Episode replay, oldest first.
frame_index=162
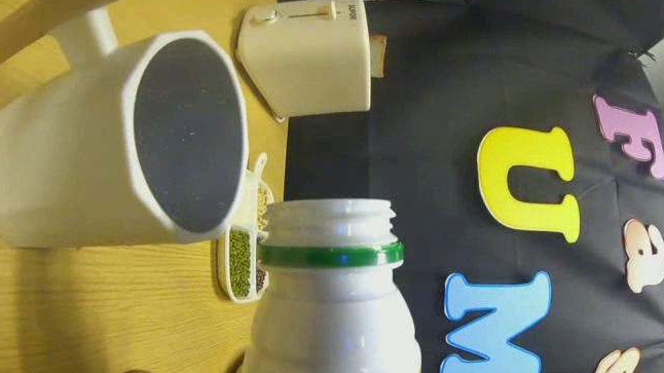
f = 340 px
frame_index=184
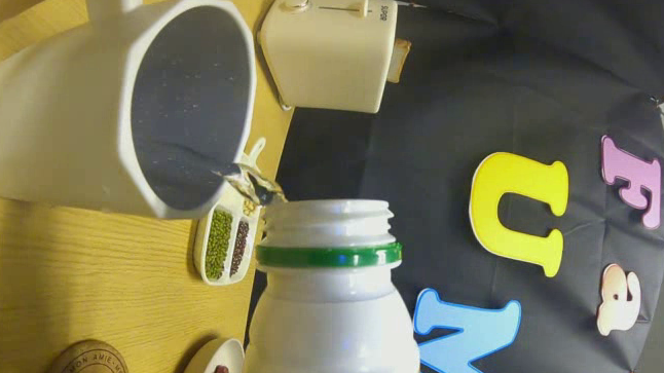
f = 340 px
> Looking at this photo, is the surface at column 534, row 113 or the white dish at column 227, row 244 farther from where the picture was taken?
surface at column 534, row 113
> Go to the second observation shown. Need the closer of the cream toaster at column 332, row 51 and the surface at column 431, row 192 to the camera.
cream toaster at column 332, row 51
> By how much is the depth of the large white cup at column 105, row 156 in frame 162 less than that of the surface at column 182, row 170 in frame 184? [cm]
4.8
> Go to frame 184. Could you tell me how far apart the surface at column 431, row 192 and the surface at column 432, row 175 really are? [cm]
4.5
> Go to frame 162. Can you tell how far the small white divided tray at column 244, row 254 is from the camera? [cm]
35.5
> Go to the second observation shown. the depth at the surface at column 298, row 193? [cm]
73.2
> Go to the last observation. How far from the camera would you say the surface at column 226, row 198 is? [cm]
35.9
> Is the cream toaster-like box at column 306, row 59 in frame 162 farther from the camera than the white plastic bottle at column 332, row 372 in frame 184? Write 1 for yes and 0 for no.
1
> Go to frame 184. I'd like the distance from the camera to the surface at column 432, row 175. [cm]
74.9
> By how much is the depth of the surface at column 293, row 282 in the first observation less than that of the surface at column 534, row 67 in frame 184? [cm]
76.6
